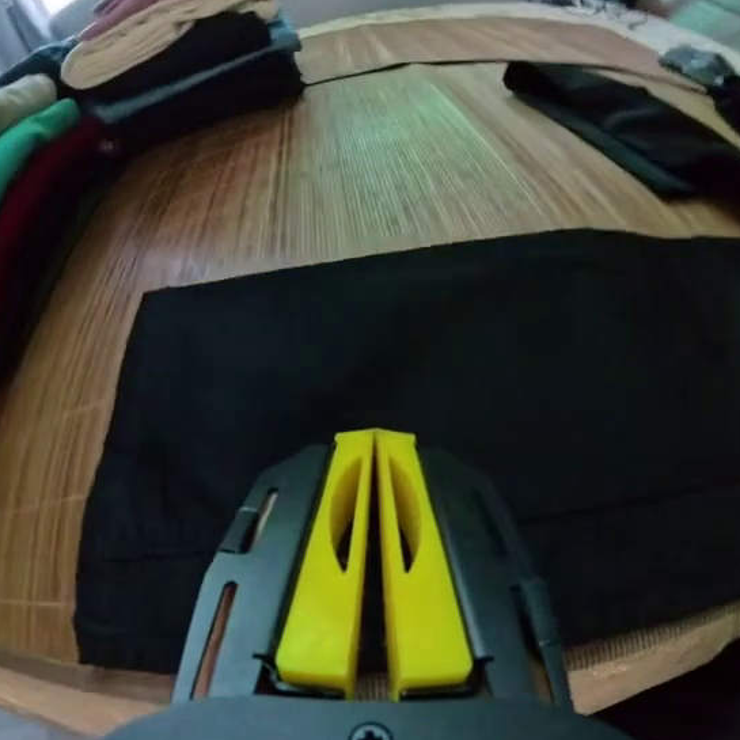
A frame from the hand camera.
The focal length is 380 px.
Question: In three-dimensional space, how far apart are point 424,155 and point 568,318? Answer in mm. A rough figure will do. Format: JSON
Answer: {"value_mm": 281}

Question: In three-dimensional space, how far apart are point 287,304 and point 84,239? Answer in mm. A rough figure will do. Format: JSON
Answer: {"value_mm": 445}

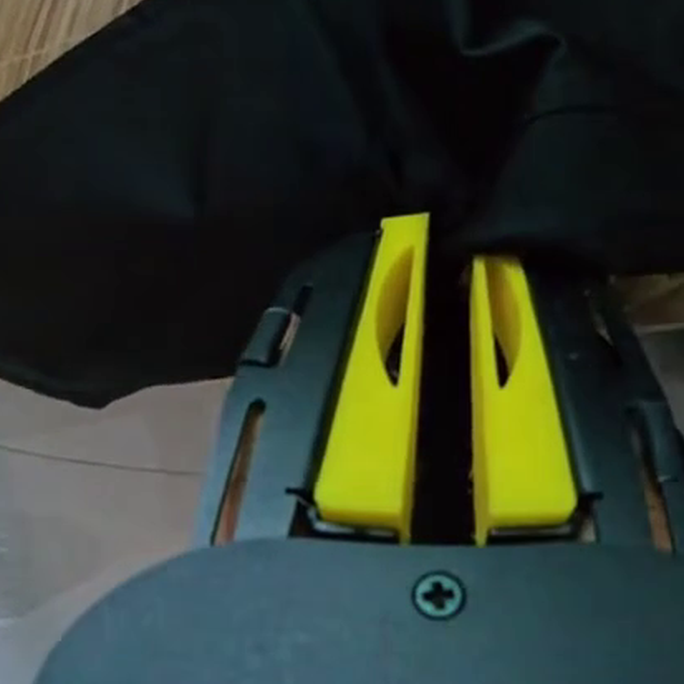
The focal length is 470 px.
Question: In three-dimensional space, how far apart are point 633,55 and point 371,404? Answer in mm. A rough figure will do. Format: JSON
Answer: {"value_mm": 233}

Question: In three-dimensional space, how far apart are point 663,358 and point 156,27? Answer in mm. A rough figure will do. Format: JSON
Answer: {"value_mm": 980}

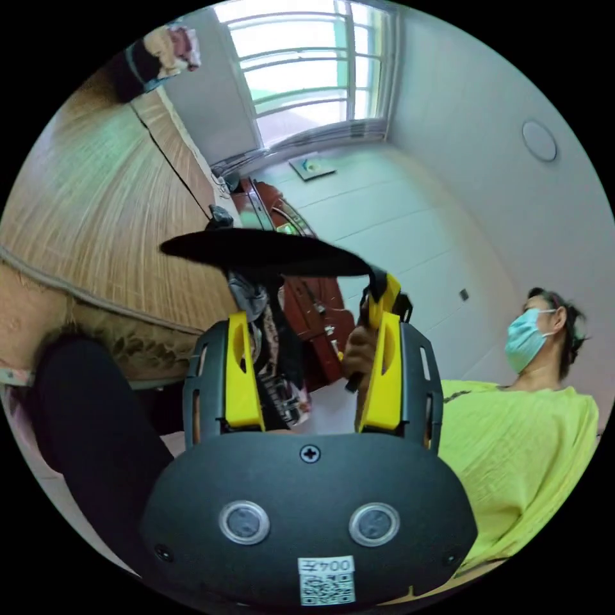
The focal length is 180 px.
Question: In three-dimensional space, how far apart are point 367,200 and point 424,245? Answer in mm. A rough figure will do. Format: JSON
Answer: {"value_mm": 1023}

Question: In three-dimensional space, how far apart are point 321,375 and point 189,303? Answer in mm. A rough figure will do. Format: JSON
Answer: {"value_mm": 1404}

